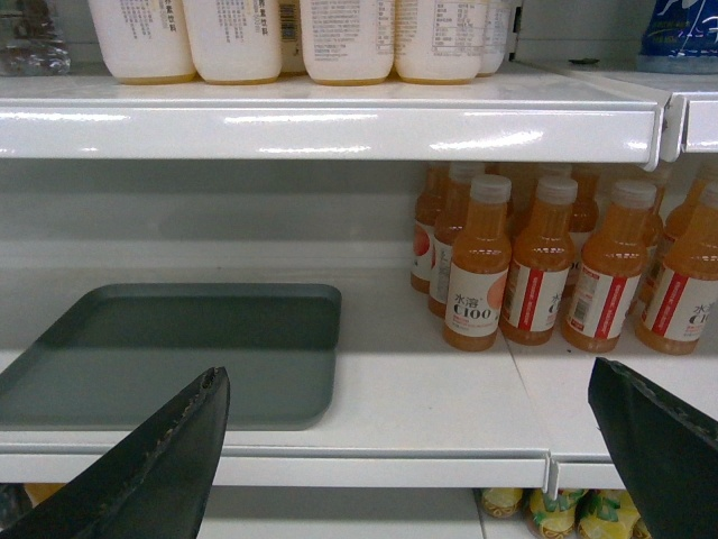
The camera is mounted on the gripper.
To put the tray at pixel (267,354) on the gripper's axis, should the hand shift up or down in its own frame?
down

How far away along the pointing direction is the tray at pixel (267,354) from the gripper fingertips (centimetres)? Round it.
32

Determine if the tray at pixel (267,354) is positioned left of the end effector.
yes

